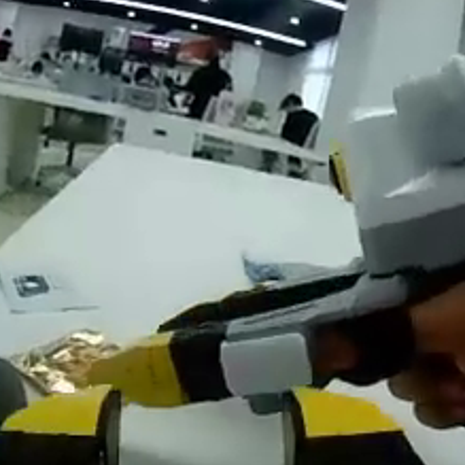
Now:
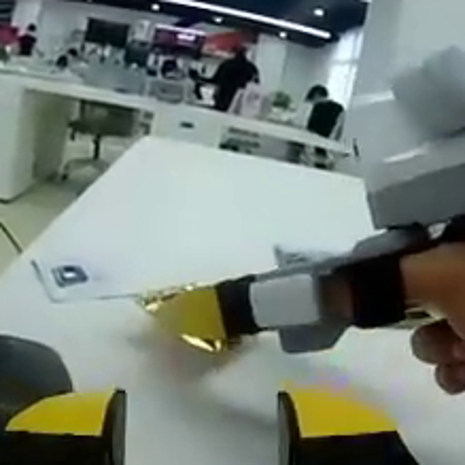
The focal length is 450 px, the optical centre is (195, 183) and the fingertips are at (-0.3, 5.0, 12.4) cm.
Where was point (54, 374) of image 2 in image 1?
[8, 389]
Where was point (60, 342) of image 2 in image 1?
[17, 355]
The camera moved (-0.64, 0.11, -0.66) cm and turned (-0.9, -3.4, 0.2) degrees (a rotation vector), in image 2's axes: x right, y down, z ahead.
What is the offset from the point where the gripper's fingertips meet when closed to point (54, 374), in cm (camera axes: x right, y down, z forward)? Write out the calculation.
Same point in image 1: (8, 389)
Lens distortion: too large to triangulate
Depth by eye ≈ 16.6 cm
Right of the camera ≈ -5.8 cm
Down from the camera ≈ 7.8 cm
From the fingertips = (right, down, depth) - fingertips = (-5.8, 7.8, 16.6) - (-0.3, 5.0, 12.4) = (-5.5, 2.8, 4.2) cm
Would closing now pinch that exact spot? no
